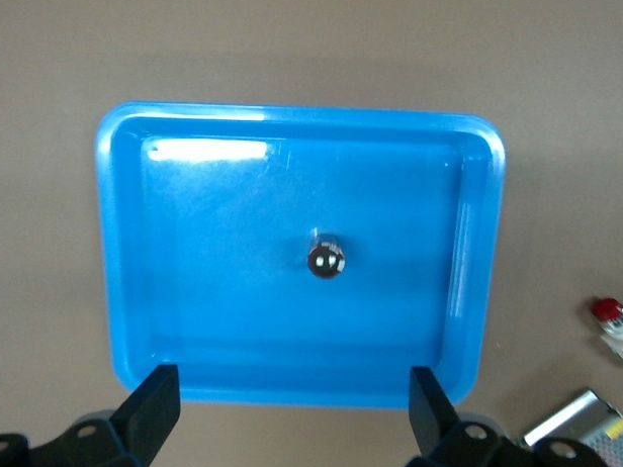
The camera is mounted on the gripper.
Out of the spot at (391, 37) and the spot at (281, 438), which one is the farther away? spot at (281, 438)
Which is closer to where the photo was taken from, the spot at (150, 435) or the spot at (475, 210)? spot at (150, 435)
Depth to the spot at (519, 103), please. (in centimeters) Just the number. 34
